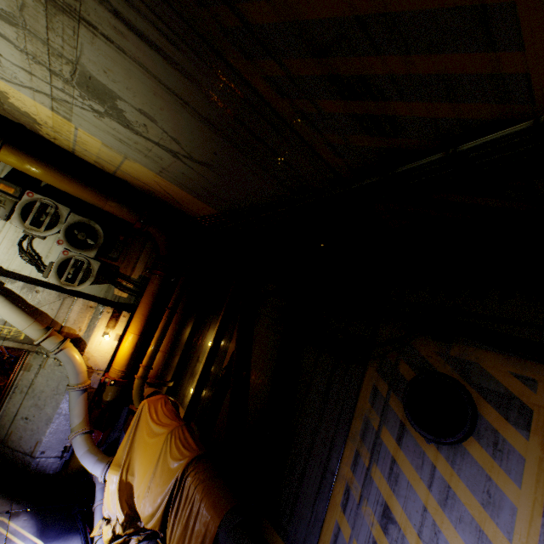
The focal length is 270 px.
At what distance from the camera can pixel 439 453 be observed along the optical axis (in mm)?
3285

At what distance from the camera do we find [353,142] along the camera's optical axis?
2.96 meters

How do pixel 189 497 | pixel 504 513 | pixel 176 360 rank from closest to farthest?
pixel 504 513 → pixel 189 497 → pixel 176 360

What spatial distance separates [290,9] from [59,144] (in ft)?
21.3

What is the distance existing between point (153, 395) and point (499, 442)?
22.1 feet

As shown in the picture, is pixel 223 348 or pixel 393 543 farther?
pixel 223 348

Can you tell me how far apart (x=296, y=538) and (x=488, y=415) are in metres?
3.35

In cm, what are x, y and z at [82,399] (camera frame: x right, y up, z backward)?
(-443, -299, -637)

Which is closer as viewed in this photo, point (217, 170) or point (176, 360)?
point (217, 170)

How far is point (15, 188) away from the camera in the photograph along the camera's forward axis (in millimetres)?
5773

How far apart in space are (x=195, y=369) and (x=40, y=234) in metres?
5.09

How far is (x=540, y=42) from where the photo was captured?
1.65 m

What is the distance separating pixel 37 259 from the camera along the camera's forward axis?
248 inches

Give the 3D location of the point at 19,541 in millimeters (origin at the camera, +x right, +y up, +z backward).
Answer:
(-4449, -4748, -4785)

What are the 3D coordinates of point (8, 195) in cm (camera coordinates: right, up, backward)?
(-551, 159, -568)

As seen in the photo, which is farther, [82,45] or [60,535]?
[60,535]

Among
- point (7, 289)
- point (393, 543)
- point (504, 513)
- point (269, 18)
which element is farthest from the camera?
point (7, 289)

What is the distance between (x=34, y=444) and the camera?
630 cm

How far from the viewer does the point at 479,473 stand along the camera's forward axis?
2975 millimetres

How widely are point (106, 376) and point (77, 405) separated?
0.78 metres

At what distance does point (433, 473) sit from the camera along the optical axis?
3250 millimetres

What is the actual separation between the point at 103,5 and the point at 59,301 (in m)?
6.15

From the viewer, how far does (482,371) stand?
3.28 meters
